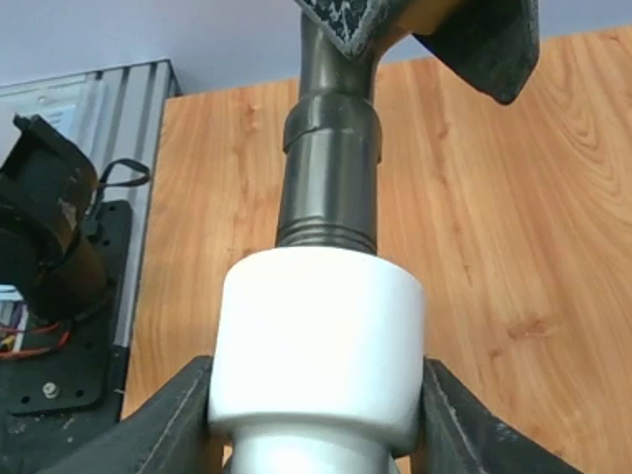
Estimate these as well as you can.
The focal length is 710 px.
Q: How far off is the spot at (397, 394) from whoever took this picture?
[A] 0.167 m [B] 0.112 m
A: B
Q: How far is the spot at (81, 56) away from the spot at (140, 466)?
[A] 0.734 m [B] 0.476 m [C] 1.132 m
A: A
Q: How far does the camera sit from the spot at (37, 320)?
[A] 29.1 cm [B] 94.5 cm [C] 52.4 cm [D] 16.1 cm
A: C
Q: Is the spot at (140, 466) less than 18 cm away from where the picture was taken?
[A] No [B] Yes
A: B
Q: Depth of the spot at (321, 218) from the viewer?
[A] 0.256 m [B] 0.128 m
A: B
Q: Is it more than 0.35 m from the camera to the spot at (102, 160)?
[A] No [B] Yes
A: B
